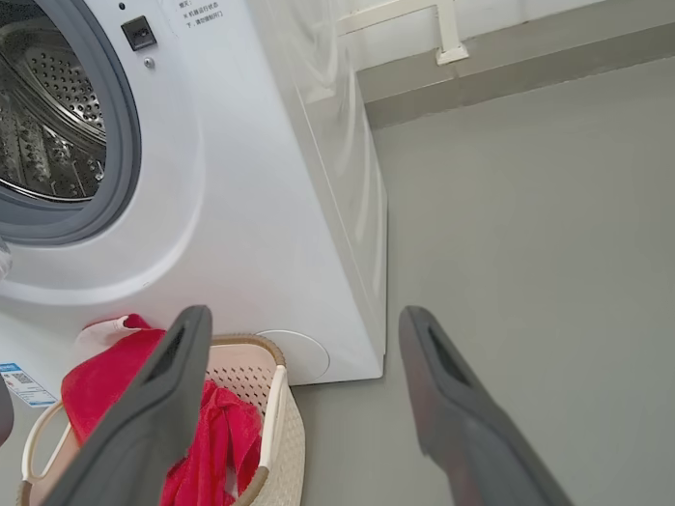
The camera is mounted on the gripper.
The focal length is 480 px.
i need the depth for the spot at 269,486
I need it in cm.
From the viewpoint of this photo, the spot at 269,486 is 41.8 centimetres away.
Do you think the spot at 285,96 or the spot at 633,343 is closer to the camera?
Weighing the spot at 285,96 against the spot at 633,343 for camera distance, the nearer is the spot at 285,96.
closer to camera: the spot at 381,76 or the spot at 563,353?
Weighing the spot at 381,76 against the spot at 563,353 for camera distance, the nearer is the spot at 563,353.
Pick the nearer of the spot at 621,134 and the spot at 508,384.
The nearer to the camera, of the spot at 621,134 and the spot at 508,384, is the spot at 508,384.
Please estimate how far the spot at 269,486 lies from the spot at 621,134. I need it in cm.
From the spot at 269,486 to the spot at 621,134 it is 81.8 centimetres.
